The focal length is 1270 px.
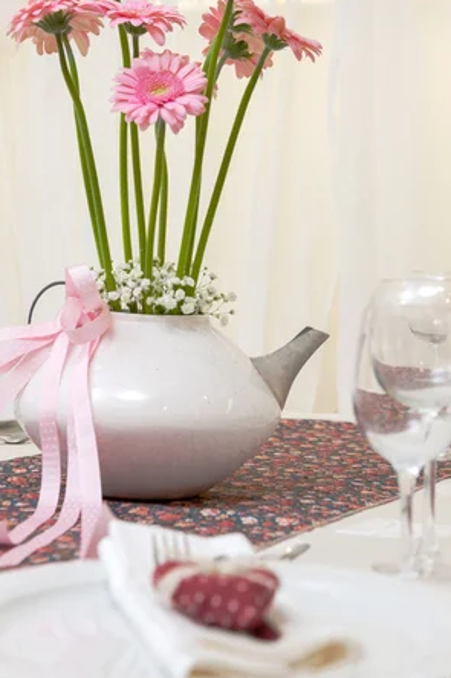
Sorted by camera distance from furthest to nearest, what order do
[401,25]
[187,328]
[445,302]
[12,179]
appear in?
[12,179] > [401,25] > [187,328] > [445,302]

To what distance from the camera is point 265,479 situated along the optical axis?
1283 millimetres

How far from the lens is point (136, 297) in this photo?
1176 mm

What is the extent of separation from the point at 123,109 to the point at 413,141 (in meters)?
2.02

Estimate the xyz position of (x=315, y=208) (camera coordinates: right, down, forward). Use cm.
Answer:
(23, -33, 320)

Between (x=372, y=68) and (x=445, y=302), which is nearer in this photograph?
(x=445, y=302)

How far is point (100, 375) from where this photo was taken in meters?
1.14

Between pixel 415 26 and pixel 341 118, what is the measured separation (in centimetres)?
28

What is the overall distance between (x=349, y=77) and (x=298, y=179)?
290 millimetres

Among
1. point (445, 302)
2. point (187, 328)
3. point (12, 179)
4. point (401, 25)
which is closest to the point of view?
point (445, 302)

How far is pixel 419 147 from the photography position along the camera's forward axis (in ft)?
10.0

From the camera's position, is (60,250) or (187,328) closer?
(187,328)

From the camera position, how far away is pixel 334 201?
123 inches

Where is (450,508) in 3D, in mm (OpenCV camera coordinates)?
(210, 159, 1188)

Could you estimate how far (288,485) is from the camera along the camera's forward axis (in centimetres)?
125

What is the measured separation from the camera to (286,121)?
10.4 ft

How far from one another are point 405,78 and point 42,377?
82.6 inches

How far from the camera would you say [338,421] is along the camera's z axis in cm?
181

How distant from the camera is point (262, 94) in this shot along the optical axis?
321cm

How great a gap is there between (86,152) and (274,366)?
281 mm

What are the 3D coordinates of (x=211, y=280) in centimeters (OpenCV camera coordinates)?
(-1, -6, 122)

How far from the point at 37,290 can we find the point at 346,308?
935 mm

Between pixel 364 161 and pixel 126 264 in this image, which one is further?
pixel 364 161
